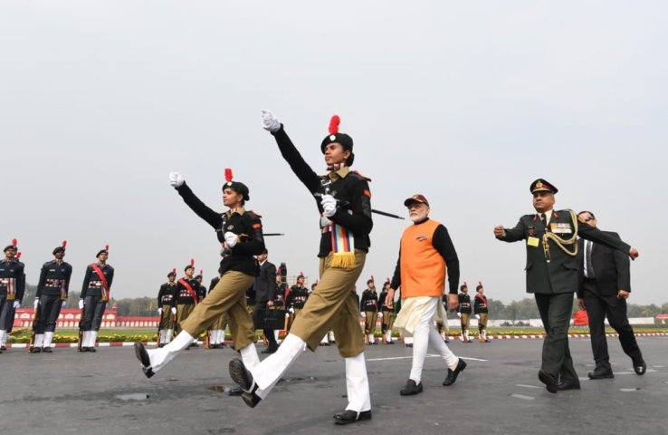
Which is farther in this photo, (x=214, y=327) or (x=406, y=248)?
(x=214, y=327)

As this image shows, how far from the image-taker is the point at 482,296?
18.3 metres

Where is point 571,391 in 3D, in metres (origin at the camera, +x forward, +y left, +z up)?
(4.77, -2.42, -1.77)

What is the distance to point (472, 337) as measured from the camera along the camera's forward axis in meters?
21.8

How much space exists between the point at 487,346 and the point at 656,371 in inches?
290

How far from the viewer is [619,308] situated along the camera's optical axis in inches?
241

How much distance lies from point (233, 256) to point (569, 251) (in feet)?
11.5

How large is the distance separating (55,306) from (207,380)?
8031mm

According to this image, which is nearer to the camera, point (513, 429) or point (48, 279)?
point (513, 429)

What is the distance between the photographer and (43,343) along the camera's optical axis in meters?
11.0

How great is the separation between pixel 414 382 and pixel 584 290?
10.6 ft

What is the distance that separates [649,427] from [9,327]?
1311 centimetres

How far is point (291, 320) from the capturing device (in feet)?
50.0

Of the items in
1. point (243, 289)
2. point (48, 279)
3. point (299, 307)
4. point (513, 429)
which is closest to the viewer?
point (513, 429)

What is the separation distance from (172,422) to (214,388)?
1655mm

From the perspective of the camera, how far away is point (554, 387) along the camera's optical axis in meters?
4.44

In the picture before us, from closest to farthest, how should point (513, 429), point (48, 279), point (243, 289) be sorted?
point (513, 429), point (243, 289), point (48, 279)

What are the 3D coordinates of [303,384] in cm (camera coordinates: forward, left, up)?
(510, 33, -182)

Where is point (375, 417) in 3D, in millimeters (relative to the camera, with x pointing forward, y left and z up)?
(3432, -302, -1463)

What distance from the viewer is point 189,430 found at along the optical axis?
9.63 ft

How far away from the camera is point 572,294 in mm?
4855

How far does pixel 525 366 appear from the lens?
723 cm

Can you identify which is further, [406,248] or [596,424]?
[406,248]
